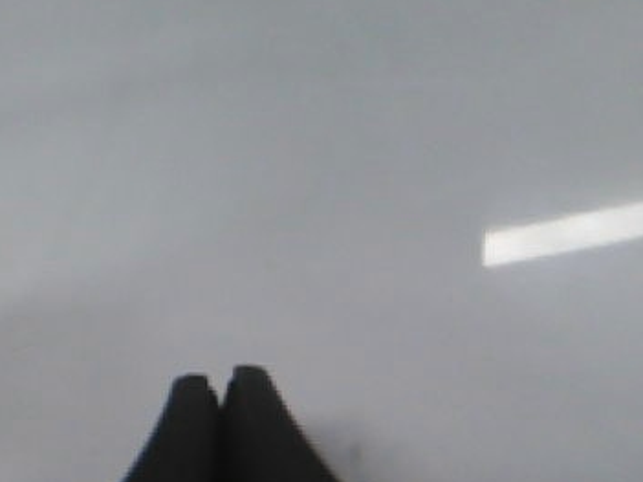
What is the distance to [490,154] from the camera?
15.8 cm

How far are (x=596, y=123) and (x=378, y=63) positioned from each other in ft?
0.123

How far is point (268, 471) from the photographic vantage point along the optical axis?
8.9cm

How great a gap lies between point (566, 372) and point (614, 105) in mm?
46

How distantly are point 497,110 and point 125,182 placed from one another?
69 millimetres

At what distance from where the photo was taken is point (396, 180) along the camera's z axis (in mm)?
161

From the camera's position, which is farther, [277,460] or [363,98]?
[363,98]

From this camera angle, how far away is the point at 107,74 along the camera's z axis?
165 mm

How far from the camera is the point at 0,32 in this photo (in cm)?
16.6

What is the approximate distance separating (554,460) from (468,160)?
0.175 ft

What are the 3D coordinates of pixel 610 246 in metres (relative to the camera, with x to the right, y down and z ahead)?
(0.048, 0.001, 0.158)

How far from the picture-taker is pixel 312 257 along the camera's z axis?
6.46 inches

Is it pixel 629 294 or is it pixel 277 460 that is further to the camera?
pixel 629 294

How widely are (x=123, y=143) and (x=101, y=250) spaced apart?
2.1cm

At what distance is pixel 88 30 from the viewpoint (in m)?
0.164

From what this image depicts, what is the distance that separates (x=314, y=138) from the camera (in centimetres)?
16.2

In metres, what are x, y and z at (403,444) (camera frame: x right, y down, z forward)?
(0.014, 0.036, 0.165)

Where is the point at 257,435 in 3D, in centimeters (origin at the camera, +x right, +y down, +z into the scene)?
(-0.7, 2.0, 9.6)

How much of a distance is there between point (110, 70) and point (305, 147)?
1.56 inches

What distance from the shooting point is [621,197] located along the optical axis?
157 millimetres
